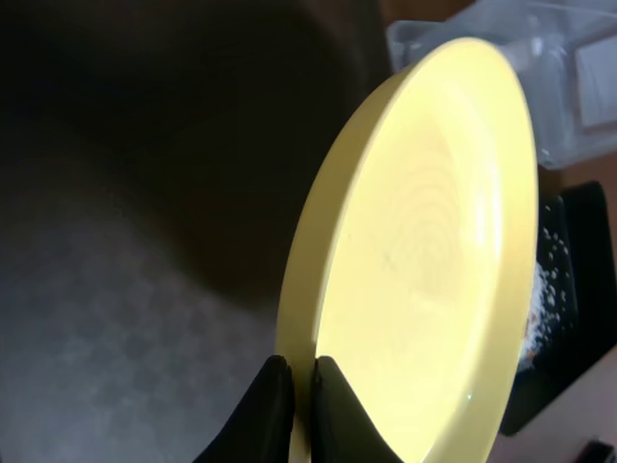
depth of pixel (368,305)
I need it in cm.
Its depth is about 14.4 cm.

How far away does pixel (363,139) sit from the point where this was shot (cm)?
The camera is 9.9 cm from pixel (363,139).

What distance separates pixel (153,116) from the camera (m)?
It's roughly 0.218 m from the lens.

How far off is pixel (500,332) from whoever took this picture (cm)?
Approximately 20.6 cm.

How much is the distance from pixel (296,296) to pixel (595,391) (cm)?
That's roughly 60.8 cm.

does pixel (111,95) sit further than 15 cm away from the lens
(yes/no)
Yes.

